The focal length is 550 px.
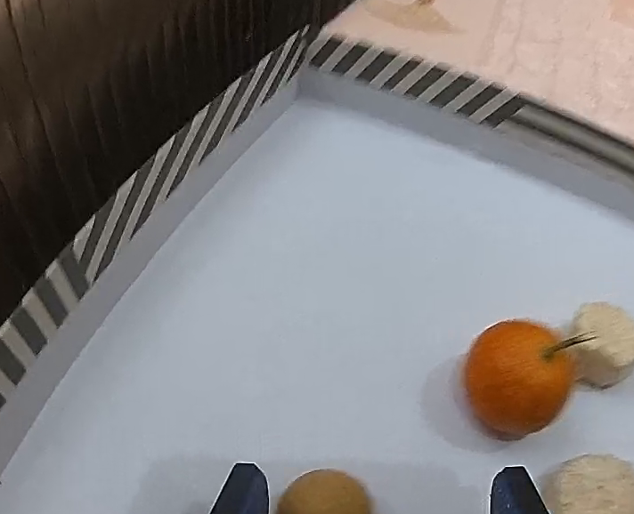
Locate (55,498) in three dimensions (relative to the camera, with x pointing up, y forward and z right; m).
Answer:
(-0.065, 0.133, -0.077)

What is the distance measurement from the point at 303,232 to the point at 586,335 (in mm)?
103

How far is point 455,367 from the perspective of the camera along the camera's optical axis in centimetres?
16.4

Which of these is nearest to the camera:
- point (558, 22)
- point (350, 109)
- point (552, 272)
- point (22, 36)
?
point (552, 272)

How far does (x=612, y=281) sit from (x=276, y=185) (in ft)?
0.447

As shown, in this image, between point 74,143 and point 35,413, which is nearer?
point 35,413

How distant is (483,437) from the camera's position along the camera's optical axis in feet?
0.489

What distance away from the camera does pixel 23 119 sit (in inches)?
11.59

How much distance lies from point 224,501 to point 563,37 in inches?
14.43

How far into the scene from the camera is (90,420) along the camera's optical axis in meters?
0.149

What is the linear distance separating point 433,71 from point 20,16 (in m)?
0.229

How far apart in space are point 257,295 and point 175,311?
1.08 inches

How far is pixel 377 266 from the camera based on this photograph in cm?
19.0

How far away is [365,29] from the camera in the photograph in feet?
1.034

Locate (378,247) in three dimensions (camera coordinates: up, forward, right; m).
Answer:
(0.003, 0.195, 0.022)

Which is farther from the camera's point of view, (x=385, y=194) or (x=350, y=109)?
(x=350, y=109)

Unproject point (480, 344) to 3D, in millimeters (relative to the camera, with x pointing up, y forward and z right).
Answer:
(-23, 143, 44)

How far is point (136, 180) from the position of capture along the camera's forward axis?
0.537 ft

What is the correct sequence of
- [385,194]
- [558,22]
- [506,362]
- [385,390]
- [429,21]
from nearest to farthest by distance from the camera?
1. [506,362]
2. [385,390]
3. [385,194]
4. [429,21]
5. [558,22]

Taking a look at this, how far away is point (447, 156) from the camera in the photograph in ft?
0.754

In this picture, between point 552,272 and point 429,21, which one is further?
point 429,21

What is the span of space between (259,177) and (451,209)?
7.6 cm

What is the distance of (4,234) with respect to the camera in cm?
30.7
